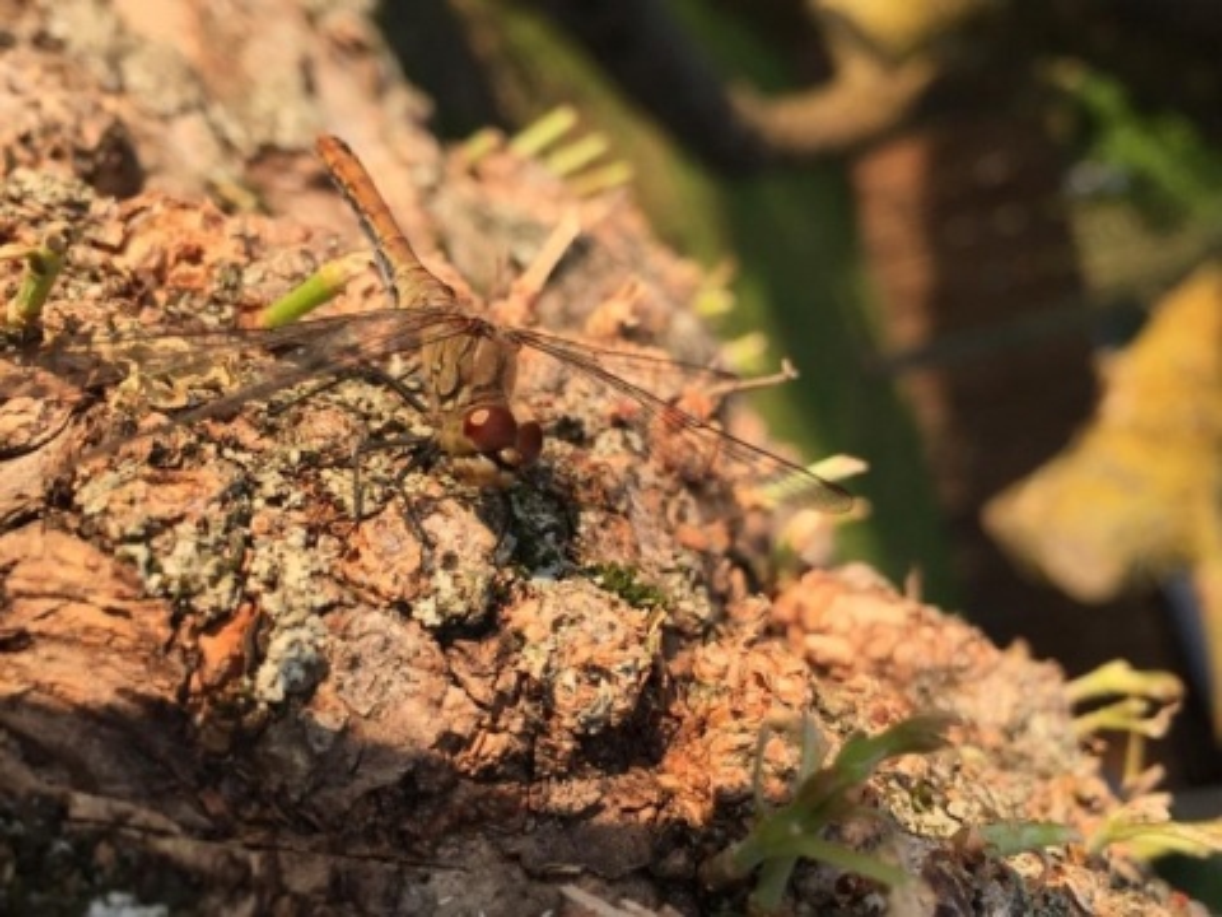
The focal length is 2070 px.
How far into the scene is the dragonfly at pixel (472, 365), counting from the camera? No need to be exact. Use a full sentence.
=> The dragonfly at pixel (472, 365) lies at roughly 14 cm from the camera.
